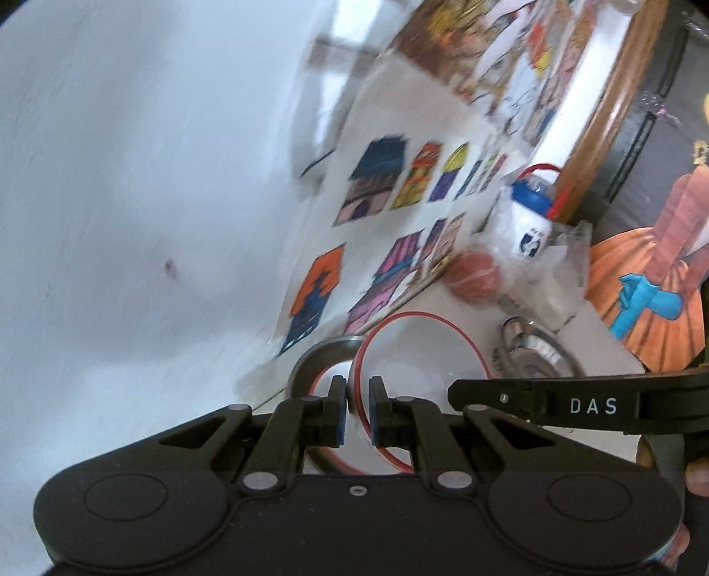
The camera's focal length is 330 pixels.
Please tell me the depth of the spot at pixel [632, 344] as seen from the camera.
0.803 metres
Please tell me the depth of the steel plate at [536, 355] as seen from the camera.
0.407 metres
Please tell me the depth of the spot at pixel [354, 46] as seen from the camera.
0.086 metres
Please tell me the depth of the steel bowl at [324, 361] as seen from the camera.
0.221 metres
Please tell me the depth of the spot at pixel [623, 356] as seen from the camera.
0.554 metres
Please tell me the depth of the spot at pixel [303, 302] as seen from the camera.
0.191 metres
